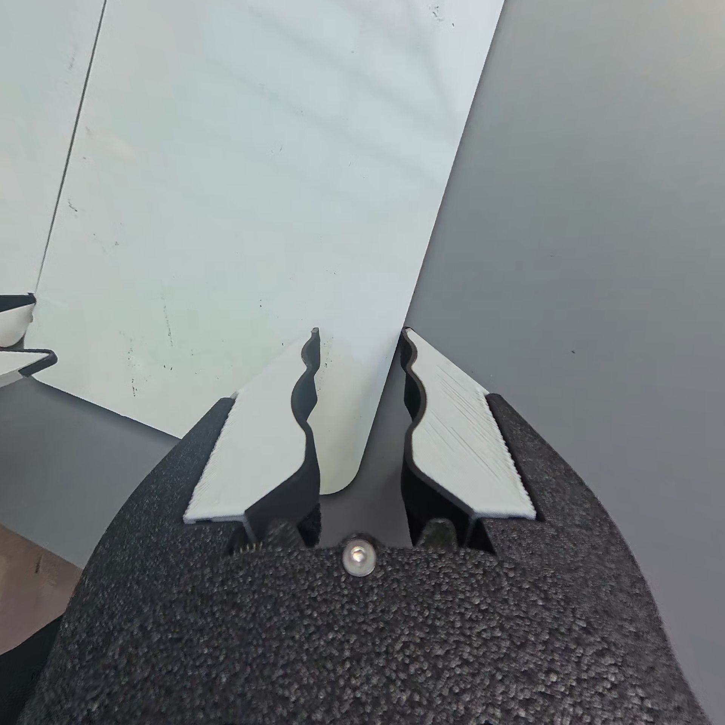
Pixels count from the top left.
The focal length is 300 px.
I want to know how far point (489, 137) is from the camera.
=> 14.4 centimeters or so.
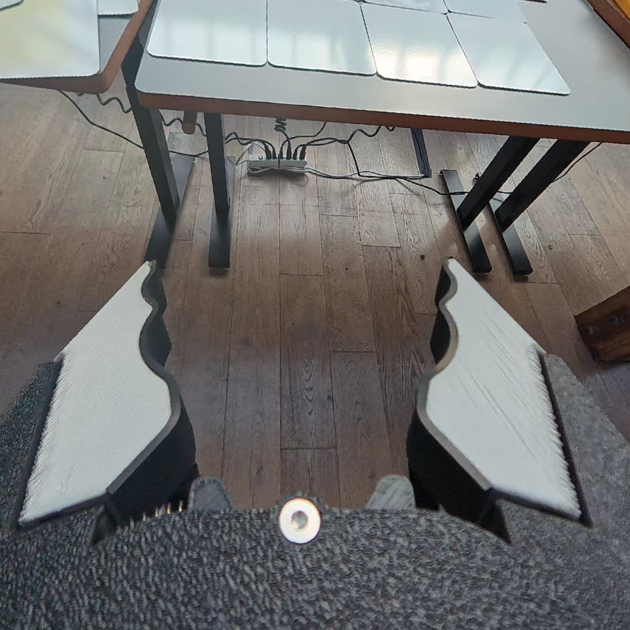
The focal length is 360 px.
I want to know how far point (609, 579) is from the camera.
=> 5.4 centimeters or so.
